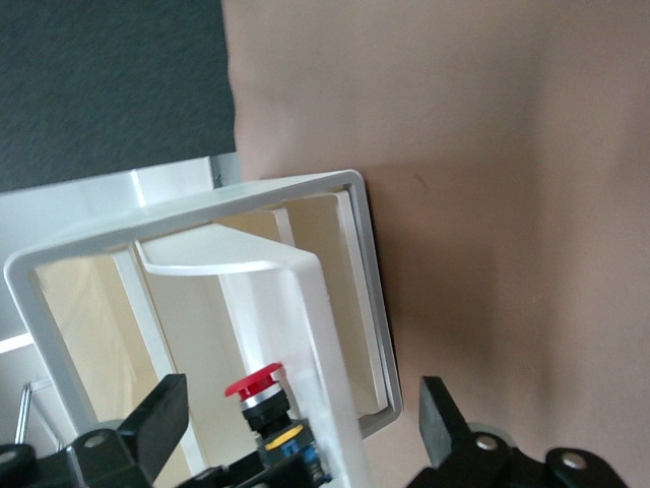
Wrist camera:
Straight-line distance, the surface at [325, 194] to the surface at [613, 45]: 24.6 centimeters.
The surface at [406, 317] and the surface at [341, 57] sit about 25.6 centimeters from each other.
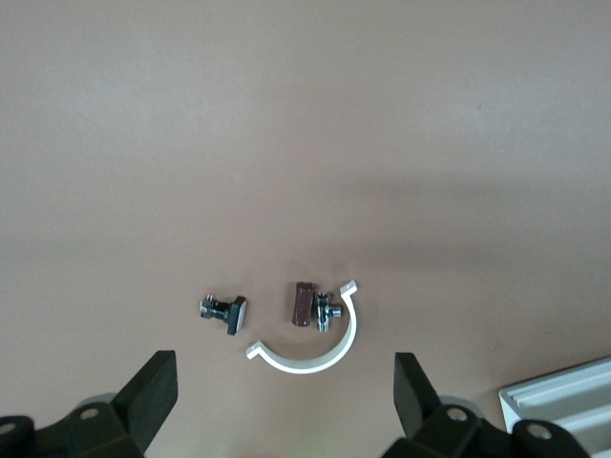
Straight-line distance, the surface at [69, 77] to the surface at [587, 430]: 87.4 centimeters.
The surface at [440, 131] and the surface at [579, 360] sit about 46.5 centimeters from each other.
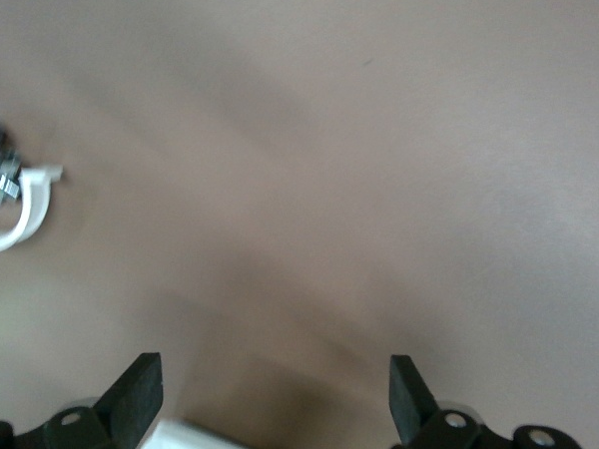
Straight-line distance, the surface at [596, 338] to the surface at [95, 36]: 51.8 centimeters.
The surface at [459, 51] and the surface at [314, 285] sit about 23.5 centimeters from each other.
